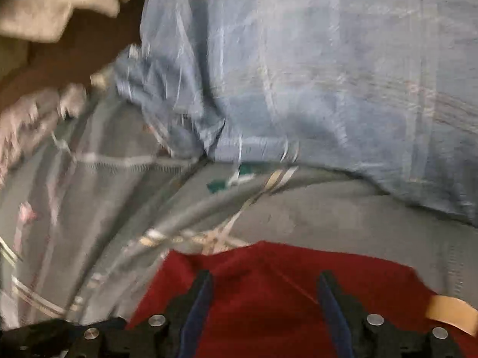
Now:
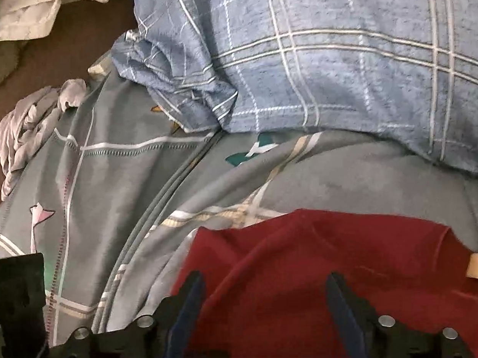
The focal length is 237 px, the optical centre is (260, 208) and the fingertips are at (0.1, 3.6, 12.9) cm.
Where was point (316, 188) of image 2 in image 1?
[285, 222]
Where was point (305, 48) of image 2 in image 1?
[288, 84]
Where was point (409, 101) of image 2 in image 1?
[384, 141]
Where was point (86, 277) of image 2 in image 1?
[63, 280]
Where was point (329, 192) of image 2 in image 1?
[297, 227]
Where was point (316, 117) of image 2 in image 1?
[295, 152]
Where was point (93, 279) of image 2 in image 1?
[70, 283]
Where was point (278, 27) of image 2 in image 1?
[266, 61]
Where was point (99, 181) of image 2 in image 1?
[87, 191]
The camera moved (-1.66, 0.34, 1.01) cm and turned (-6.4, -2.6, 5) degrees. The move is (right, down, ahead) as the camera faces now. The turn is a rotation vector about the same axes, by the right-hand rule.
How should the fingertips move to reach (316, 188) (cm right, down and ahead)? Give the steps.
In image 1: (285, 222)
Lens distortion: too large to triangulate
Estimated depth ≈ 18.8 cm
Right of the camera ≈ 4.6 cm
Down from the camera ≈ -1.6 cm
Offset = (right, down, depth) − fingertips = (4.6, -1.6, 18.8) − (0.1, 3.6, 12.9) = (4.5, -5.2, 5.9) cm
Between the fingers? no
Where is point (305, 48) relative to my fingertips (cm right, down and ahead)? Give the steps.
In image 1: (288, 84)
Lens distortion: too large to triangulate
Estimated depth ≈ 17.7 cm
Right of the camera ≈ 4.1 cm
Down from the camera ≈ -14.6 cm
Offset = (right, down, depth) − fingertips = (4.1, -14.6, 17.7) − (0.1, 3.6, 12.9) = (4.0, -18.2, 4.8) cm
Between the fingers? no
